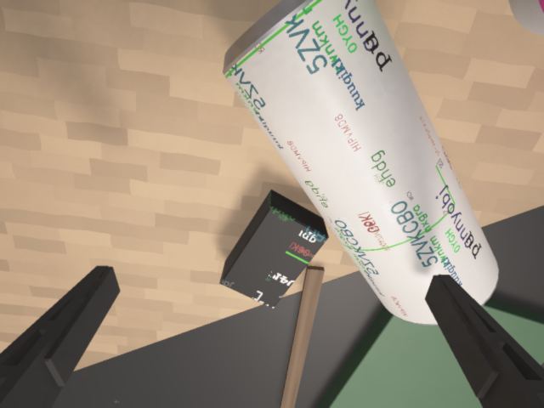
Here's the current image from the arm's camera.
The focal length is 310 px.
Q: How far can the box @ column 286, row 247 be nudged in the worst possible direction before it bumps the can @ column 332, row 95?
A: 0.005m
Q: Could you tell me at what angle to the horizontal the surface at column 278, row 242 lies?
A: 0 deg
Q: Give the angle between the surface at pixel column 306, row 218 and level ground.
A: 90 deg
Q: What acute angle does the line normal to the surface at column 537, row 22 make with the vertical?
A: 90 deg
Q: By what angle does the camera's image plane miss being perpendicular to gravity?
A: 25 deg
